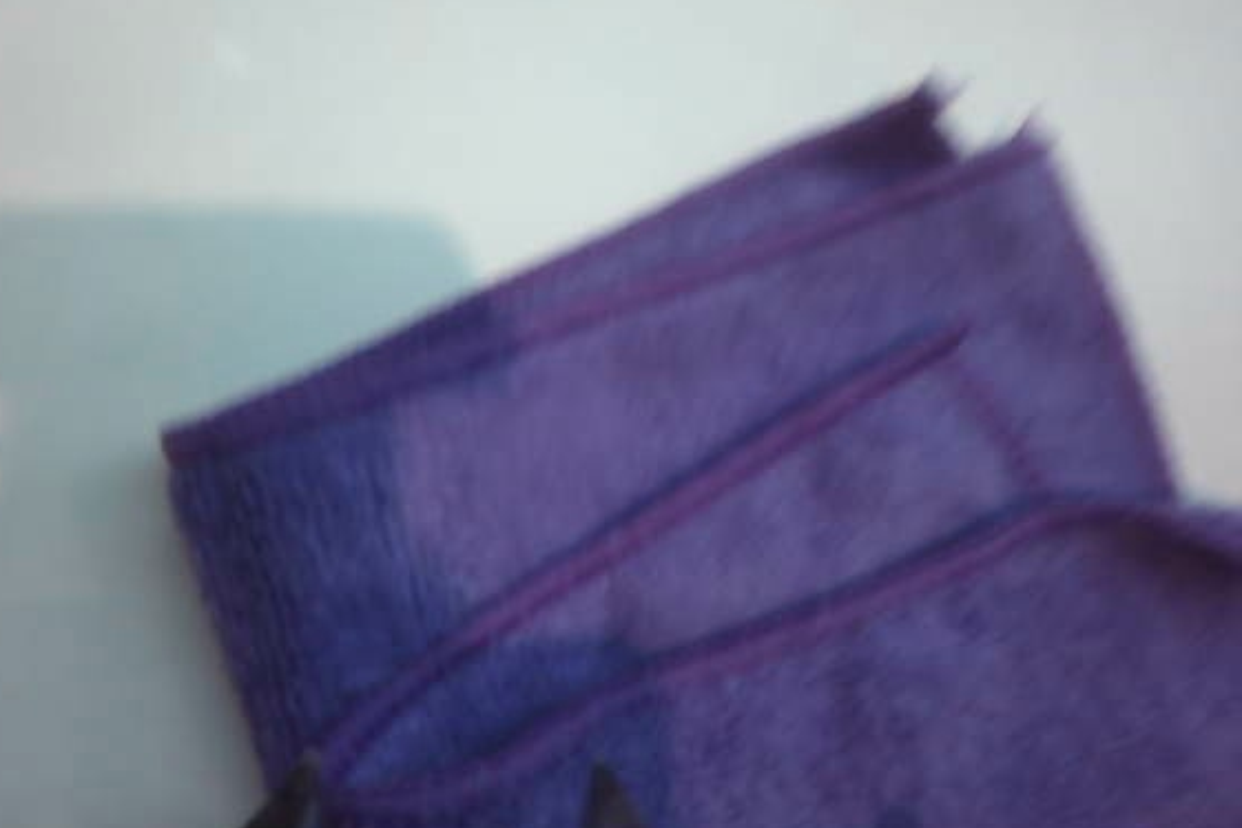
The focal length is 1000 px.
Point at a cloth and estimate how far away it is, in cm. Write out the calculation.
Position in the image: (756, 532)
Endpoints: (173, 506), (1194, 506)
Size in the image = 1194 - 173 = 1021 px
Real size: about 16.1 cm
Depth = focal length * real size / size in the image = 1000 * 16.1 / 1021 = 15.8 cm
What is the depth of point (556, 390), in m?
0.153
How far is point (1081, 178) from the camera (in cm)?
17.2
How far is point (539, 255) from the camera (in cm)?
15.4
